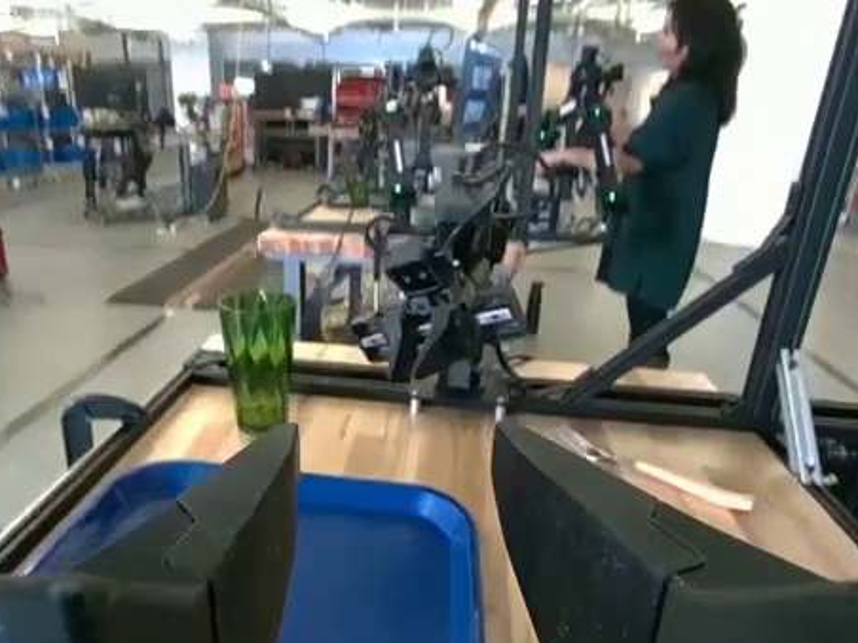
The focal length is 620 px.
Tell me how much farther the gripper must advance to line up with the dark blue tray at (x=384, y=609). In inches, please. Just the number.
11.2

How far above or below the gripper's pointing line is the dark blue tray at (x=384, y=609) in the wrist camera image in inches? Just the number. Use signs: + is down.
11.9

